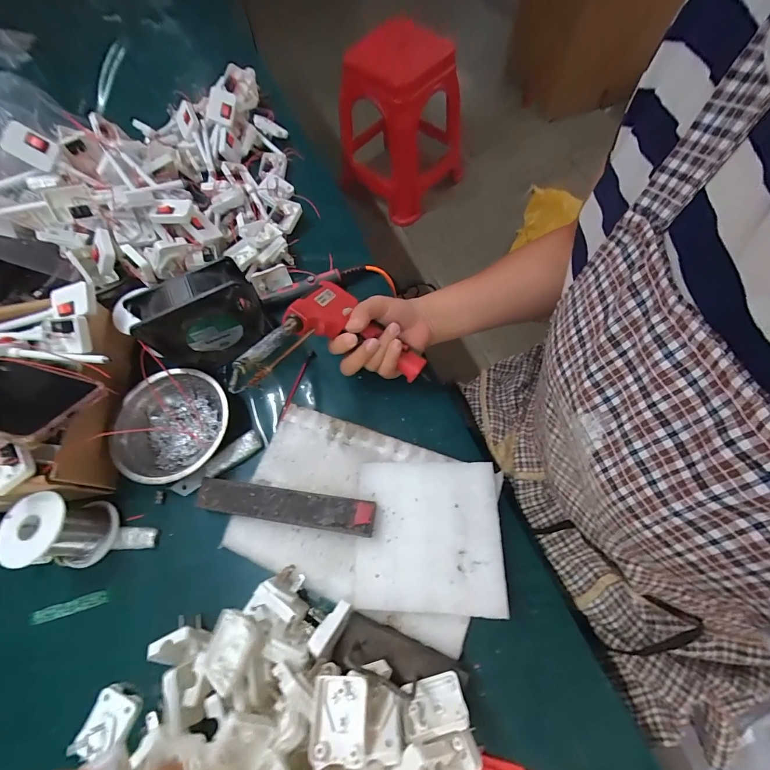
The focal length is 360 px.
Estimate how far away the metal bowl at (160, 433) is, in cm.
41.4
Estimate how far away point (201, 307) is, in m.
0.390
